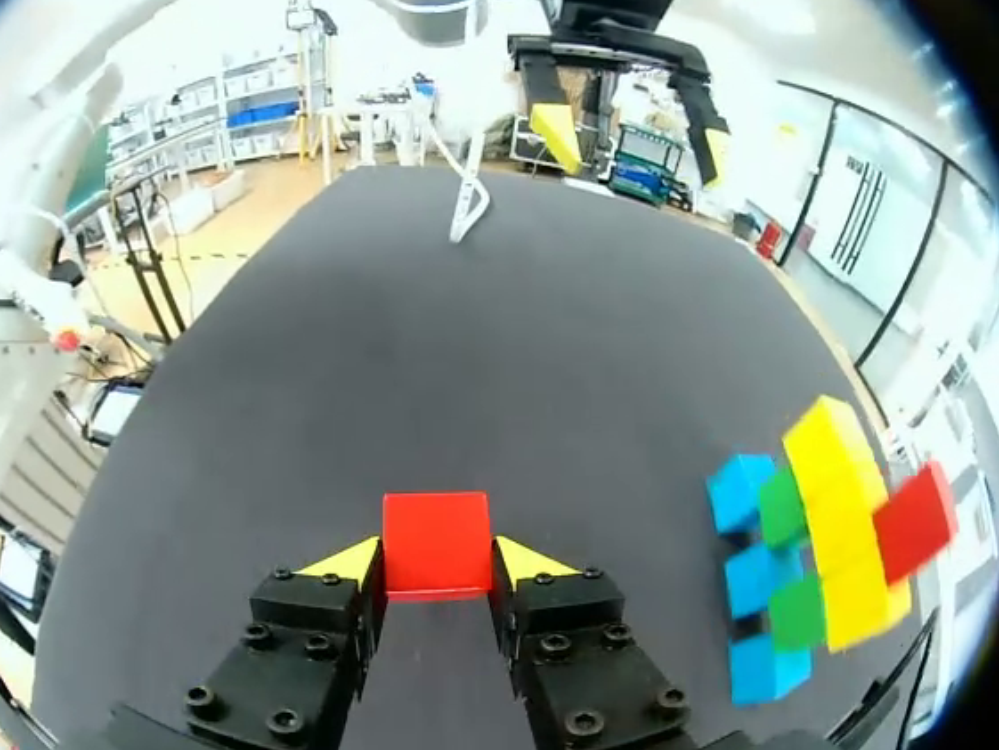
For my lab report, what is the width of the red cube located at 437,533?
roughly 0.029 meters
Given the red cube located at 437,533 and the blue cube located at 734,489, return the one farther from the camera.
the blue cube
